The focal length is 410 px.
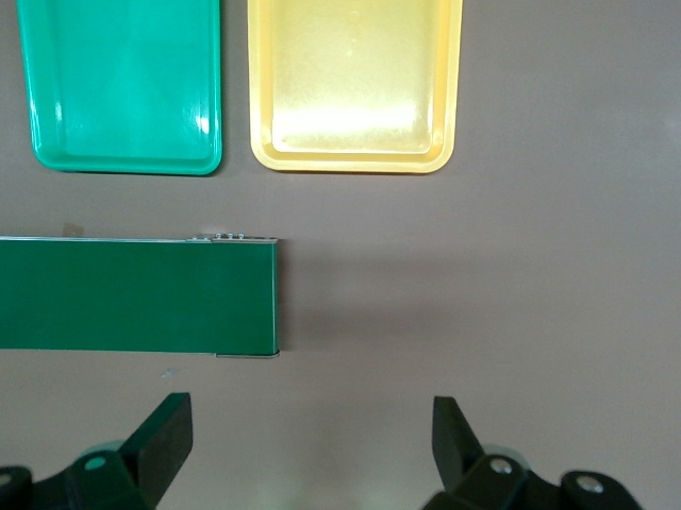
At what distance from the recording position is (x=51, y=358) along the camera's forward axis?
2.047 ft

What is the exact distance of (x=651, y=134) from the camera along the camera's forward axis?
553 millimetres

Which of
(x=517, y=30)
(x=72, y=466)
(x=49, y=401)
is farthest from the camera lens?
(x=49, y=401)

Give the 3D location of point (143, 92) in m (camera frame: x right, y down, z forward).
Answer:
(-0.270, -0.221, 0.550)

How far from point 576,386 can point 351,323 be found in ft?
1.17

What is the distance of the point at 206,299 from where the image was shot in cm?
53.2

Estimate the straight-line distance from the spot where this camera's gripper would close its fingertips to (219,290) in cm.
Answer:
39.6

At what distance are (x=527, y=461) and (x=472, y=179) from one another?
0.45 metres

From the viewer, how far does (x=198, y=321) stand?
0.54 meters

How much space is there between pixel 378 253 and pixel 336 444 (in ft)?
1.02

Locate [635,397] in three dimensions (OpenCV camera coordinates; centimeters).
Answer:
(44.8, 21.6, 62.4)

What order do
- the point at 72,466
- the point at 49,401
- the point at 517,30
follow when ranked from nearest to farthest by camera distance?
the point at 72,466
the point at 517,30
the point at 49,401

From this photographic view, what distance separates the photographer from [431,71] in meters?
0.54

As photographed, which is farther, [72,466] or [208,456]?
[208,456]

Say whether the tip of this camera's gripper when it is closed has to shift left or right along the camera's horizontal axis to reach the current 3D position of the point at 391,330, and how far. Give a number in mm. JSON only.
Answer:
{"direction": "right", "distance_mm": 81}

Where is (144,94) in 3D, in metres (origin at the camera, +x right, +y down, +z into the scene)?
(-0.268, -0.220, 0.551)

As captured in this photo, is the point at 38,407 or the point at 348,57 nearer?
the point at 348,57

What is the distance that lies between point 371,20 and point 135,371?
1.990ft

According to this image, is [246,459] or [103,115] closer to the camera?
[103,115]

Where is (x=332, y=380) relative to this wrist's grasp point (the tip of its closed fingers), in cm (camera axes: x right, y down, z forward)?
(-0.5, 12.9, 46.0)

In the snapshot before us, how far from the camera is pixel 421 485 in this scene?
2.150ft

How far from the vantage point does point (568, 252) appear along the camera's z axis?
0.58 metres

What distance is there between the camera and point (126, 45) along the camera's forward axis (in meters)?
0.54

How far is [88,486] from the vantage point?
9.7cm

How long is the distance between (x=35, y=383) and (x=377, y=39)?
0.71 metres

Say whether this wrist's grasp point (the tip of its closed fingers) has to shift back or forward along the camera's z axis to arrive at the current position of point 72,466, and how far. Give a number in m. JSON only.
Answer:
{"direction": "back", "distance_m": 0.059}

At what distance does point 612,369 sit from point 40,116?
2.908 feet
